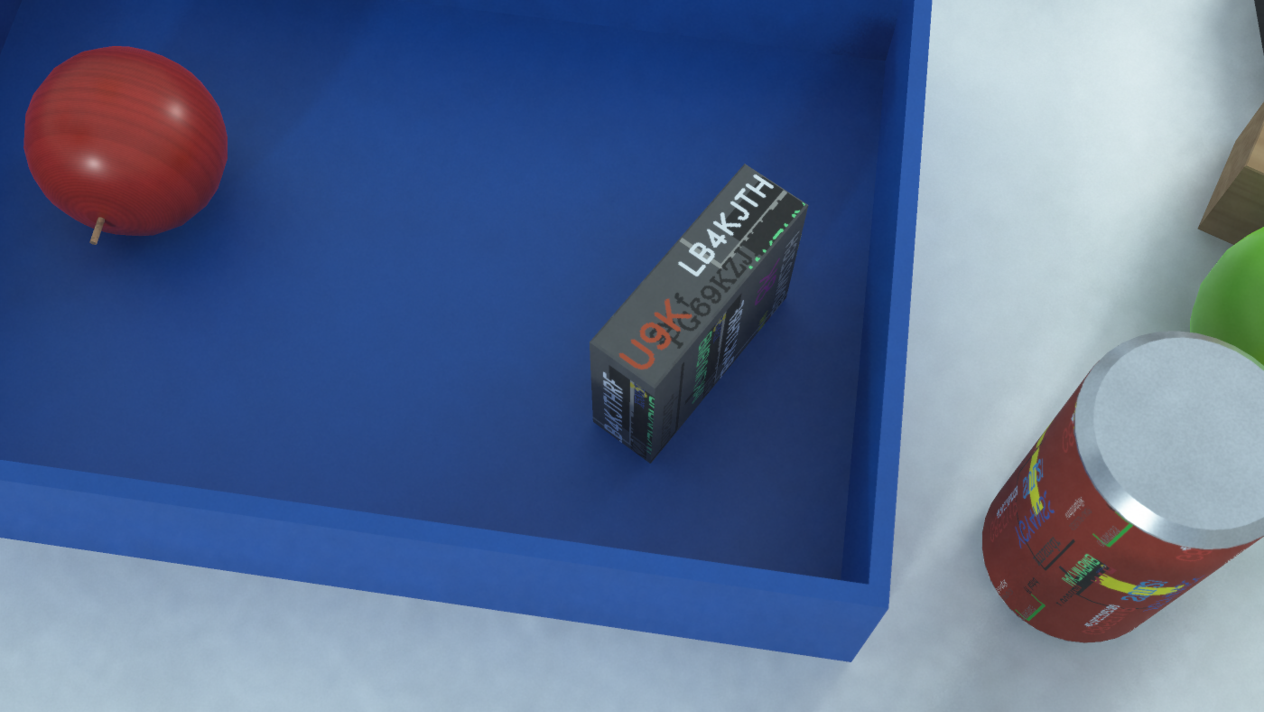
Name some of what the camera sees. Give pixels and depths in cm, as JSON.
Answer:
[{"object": "box", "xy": [695, 313], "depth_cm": 46.4}]

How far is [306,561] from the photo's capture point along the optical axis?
47.5 centimetres

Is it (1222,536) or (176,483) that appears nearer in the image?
(1222,536)

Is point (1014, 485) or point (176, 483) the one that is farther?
point (176, 483)

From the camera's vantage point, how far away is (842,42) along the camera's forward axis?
1.926 ft

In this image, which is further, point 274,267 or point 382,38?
point 382,38

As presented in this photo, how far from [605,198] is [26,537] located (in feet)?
0.816

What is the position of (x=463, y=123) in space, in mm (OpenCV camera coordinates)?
(-69, -95, 579)

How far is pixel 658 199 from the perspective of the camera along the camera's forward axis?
1.853 ft

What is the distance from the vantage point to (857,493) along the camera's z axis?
48.7cm

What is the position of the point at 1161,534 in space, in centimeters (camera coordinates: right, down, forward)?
(14.6, 4.9, 38.8)

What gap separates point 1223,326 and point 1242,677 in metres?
0.122

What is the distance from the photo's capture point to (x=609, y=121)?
58.0 cm

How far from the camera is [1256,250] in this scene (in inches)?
19.27

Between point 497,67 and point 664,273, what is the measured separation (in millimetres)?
166

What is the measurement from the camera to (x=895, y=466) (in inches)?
17.42

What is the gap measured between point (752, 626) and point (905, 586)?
0.224ft

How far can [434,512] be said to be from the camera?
510 mm
